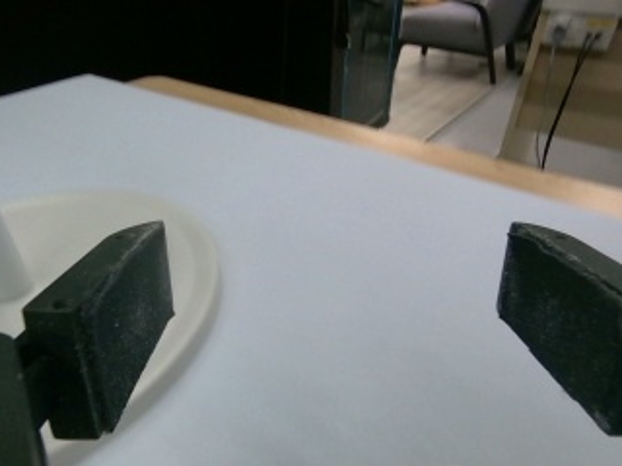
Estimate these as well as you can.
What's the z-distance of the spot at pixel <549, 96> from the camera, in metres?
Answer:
1.256 m
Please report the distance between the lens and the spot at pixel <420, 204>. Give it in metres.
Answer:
0.311 m
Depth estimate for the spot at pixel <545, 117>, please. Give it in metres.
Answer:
1.291 m
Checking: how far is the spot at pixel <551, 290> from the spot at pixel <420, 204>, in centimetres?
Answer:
22.9 cm
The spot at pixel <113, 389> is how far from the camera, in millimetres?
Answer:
74 mm
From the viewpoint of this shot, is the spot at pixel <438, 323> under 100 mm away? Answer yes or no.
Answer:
No
